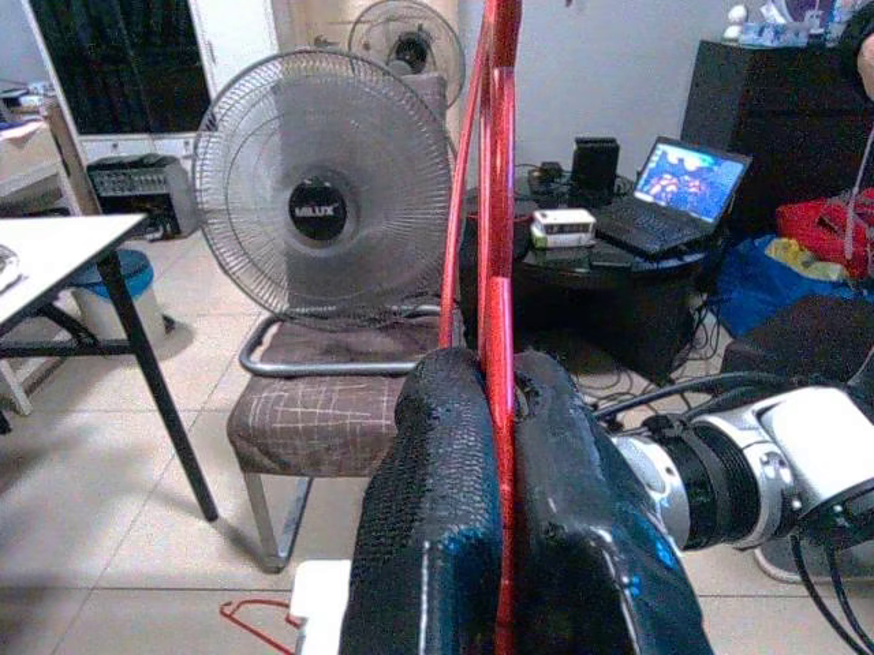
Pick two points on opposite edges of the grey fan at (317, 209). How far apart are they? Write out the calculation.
Actual size: about 45.3 cm
Endpoints: (307, 320), (333, 52)
Apparent size = sqrt((333 - 307)^2 + (320 - 52)^2) = 269 px
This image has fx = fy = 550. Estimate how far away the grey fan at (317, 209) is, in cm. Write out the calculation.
Depth = focal length * actual size / apparent size = 550 * 45.3 / 269 = 92.6 cm
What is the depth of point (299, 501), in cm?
125.8
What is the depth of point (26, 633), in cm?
103.5
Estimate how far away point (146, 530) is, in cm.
122.7
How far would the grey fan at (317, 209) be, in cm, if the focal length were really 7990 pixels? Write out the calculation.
Depth = focal length * actual size / apparent size = 7990 * 45.3 / 269 = 1345.5 cm
